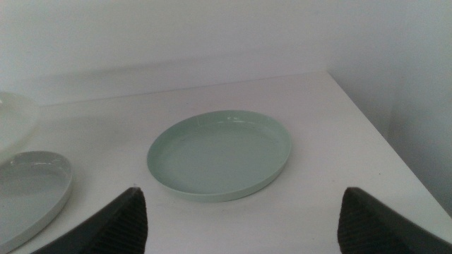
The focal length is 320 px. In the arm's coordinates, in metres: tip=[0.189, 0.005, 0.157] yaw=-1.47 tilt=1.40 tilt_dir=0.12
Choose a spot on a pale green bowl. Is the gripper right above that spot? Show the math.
Pale green bowl: pixel (220, 154)
Going straight down, the gripper lands: below the image
Offset right in the image ≈ -0.030 m
Offset up in the image ≈ 0.263 m
Image right, in the arm's axes = (cos(yaw), sin(yaw)) = (cos(-1.47), sin(-1.47)) = (0.101, -0.995)
Image up, in the arm's axes = (-sin(yaw), cos(yaw)) = (0.995, 0.101)
Move = offset right × image right + offset up × image up = -0.030 × (0.101, -0.995) + 0.263 × (0.995, 0.101) = (0.259, 0.056) m
Goal = tip + move = (0.189, 0.005) + (0.259, 0.056) = (0.448, 0.061) m
Distance to move = √(0.259² + 0.056²) = 0.265 m
Lined up (within 0.02 m)? 0.265 ≥ 0.02, so no
